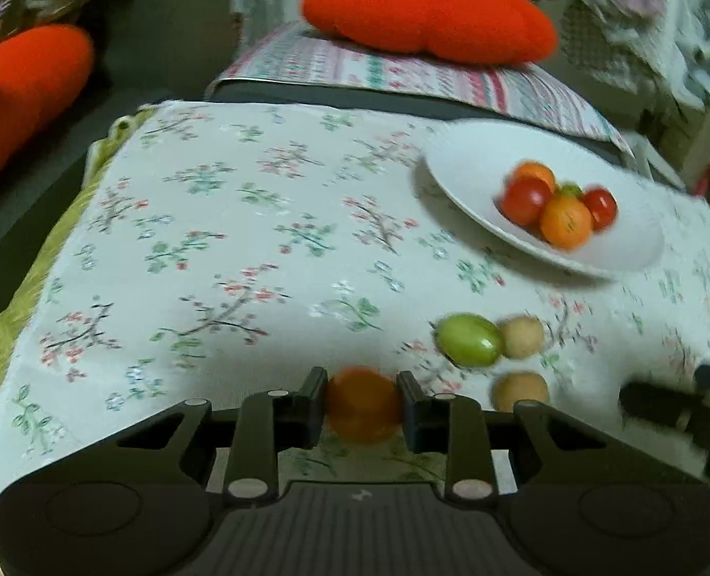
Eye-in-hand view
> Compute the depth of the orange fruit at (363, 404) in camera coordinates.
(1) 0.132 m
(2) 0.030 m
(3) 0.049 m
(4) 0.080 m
(1)
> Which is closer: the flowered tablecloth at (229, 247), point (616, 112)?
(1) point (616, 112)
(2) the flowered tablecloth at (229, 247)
(2)
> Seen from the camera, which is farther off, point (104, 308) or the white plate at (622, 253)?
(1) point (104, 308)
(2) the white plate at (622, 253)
(2)
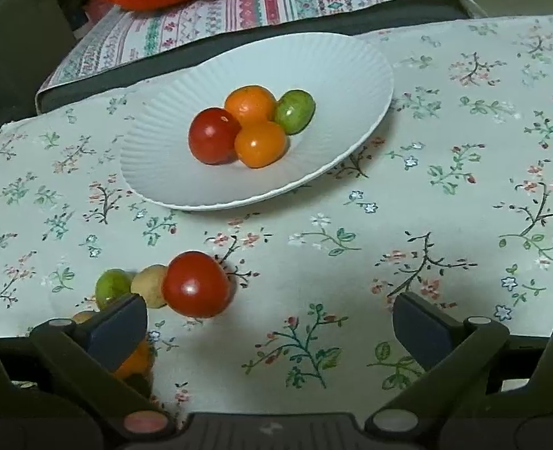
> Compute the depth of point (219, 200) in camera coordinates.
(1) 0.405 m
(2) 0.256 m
(2)
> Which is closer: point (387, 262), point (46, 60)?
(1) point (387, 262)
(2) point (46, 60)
(1)
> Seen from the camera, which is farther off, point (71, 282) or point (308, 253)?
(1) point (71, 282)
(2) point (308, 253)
(1)
